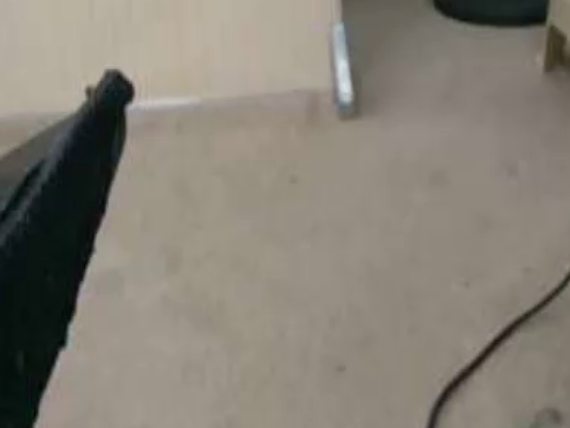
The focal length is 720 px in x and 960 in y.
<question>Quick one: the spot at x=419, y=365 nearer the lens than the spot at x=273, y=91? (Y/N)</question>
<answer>Y</answer>
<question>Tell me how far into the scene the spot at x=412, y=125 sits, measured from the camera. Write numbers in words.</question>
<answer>One hundred twenty-nine centimetres</answer>
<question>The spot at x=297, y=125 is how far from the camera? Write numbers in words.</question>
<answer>One hundred thirty-three centimetres</answer>
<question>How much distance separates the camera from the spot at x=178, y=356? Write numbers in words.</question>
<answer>Eighty-seven centimetres</answer>
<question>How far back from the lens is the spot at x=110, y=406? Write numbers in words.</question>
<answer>Eighty-two centimetres</answer>
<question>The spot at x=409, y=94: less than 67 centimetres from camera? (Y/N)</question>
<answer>N</answer>
